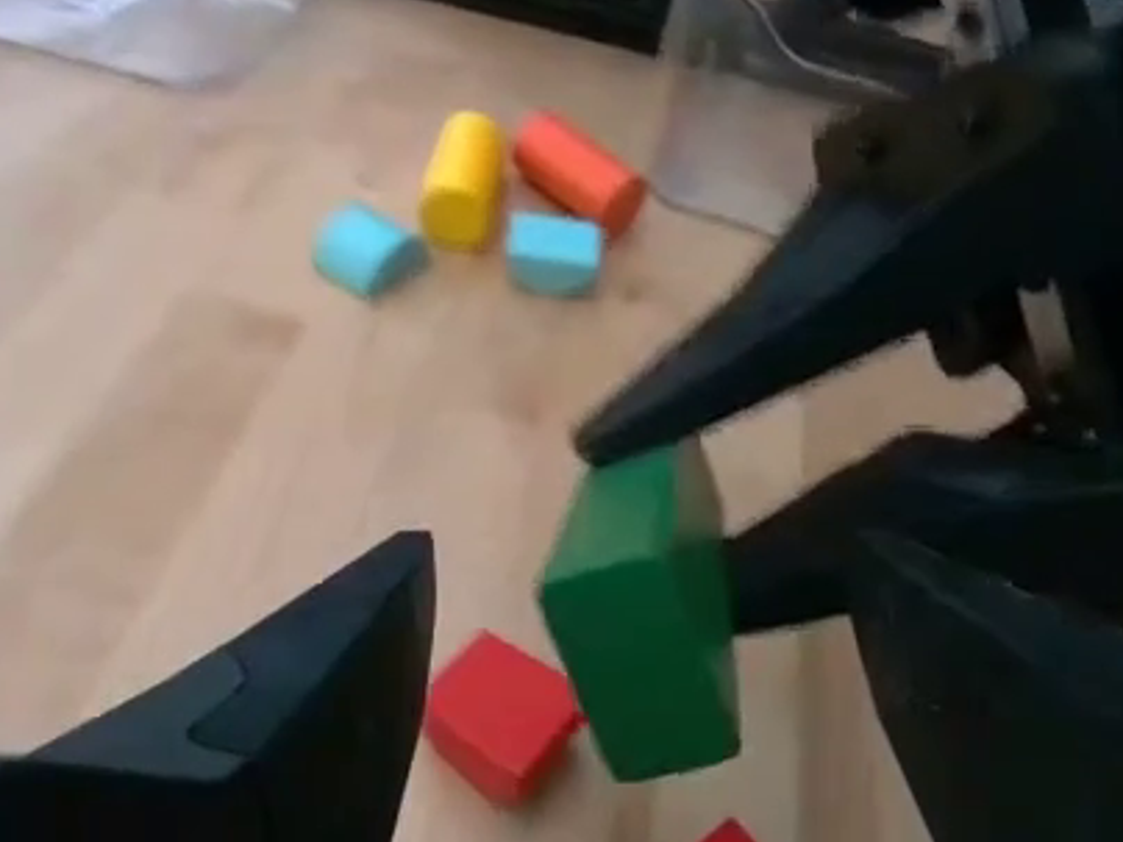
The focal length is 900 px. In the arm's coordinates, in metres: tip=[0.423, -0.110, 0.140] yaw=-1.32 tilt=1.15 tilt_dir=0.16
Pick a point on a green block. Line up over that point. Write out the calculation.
Green block: pixel (643, 612)
Where the gripper would land: (635, 581)
Offset right in the picture ≈ -0.003 m
Offset up in the picture ≈ -0.013 m
Picture right, in the arm's axes = (cos(yaw), sin(yaw)) = (cos(-1.32), sin(-1.32)) = (0.248, -0.969)
Picture up, in the arm's axes = (-sin(yaw), cos(yaw)) = (0.969, 0.248)
Move = offset right × picture right + offset up × picture up = -0.003 × (0.248, -0.969) + (-0.013) × (0.969, 0.248) = (-0.013, 0.000) m
New position = tip + move = (0.423, -0.110) + (-0.013, 0.000) = (0.410, -0.110) m
Distance to move = √((-0.013)² + 0.000²) = 0.013 m
Already lined up (within 0.02 m)? 0.013 < 0.02, so yes
